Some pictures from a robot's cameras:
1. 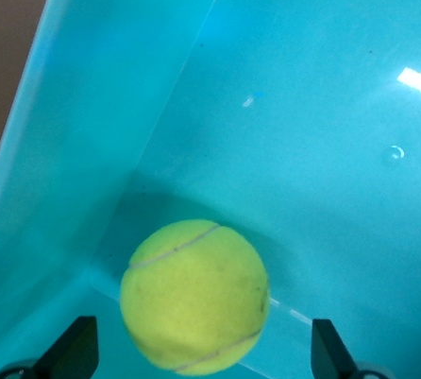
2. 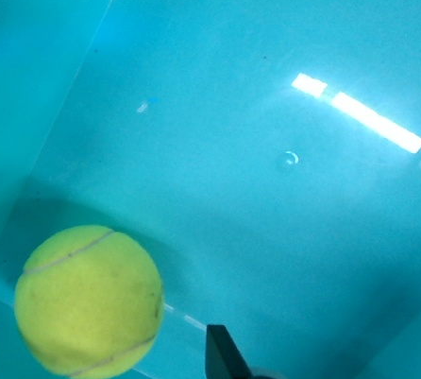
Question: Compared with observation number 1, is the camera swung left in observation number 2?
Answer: no

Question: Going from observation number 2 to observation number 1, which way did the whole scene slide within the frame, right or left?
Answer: right

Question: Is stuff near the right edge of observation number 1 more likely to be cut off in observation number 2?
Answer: no

